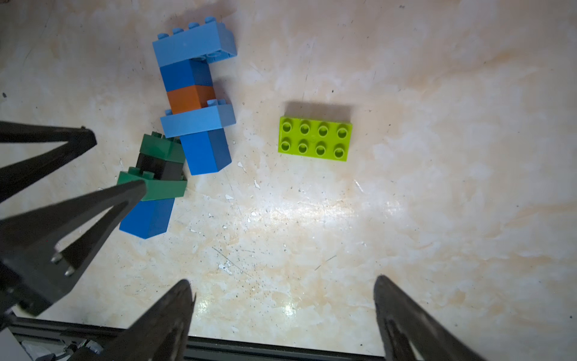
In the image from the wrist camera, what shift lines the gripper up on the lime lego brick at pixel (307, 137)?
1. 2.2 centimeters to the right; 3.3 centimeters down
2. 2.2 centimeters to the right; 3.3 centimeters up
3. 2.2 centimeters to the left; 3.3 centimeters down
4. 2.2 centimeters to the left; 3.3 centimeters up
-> 2.
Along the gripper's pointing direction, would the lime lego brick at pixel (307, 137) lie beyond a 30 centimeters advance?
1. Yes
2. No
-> 2.
